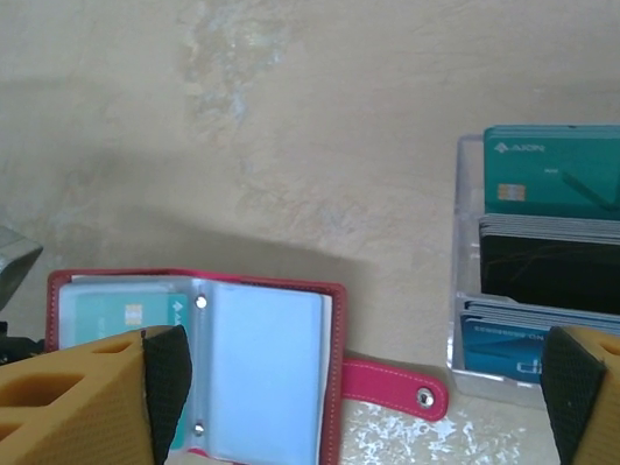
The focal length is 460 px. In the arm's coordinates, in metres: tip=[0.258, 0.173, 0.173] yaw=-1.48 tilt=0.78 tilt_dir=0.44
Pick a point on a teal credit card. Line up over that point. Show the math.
Teal credit card: pixel (103, 314)
Spot straight below the gripper: (450, 323)
Error right in the picture ≈ -0.174 m
Error up in the picture ≈ 0.002 m
Picture right, in the arm's axes = (cos(yaw), sin(yaw)) = (cos(-1.48), sin(-1.48)) = (0.091, -0.996)
Picture up, in the arm's axes = (-sin(yaw), cos(yaw)) = (0.996, 0.091)
Move = error right × picture right + error up × picture up = -0.174 × (0.091, -0.996) + 0.002 × (0.996, 0.091) = (-0.014, 0.173) m
New position = tip + move = (0.258, 0.173) + (-0.014, 0.173) = (0.244, 0.346) m
Distance to move = √((-0.014)² + 0.173²) = 0.174 m
Lined up already (within 0.02 m)? 0.174 ≥ 0.02, so no
